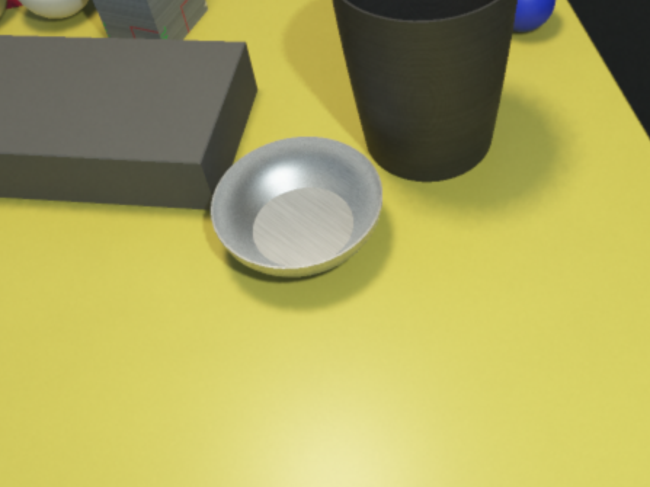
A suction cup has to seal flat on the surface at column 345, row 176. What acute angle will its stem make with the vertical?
Approximately 44 deg
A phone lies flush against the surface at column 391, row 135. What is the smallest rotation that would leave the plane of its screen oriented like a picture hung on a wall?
Approximately 5 deg
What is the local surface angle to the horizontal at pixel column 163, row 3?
Approximately 90 deg
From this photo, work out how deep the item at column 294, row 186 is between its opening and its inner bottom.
Approximately 2.4 centimeters
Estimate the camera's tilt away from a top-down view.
Approximately 38 deg
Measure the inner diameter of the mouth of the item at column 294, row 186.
Approximately 9.0 centimeters
